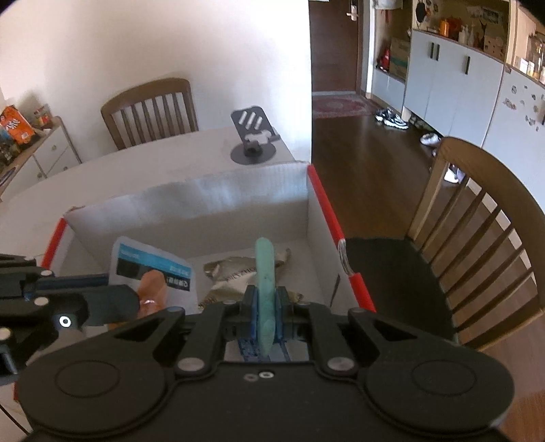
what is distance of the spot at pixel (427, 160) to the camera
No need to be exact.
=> 66 inches
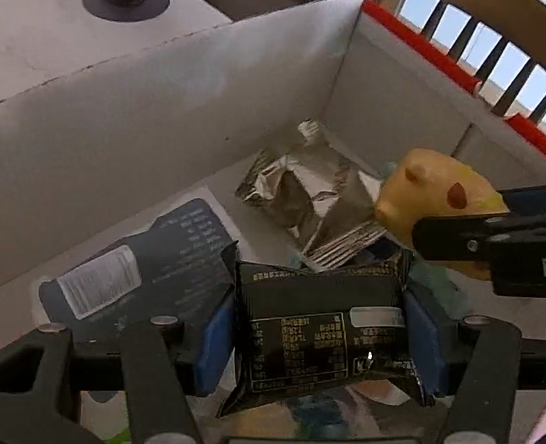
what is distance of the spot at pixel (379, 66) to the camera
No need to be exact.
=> 12 inches
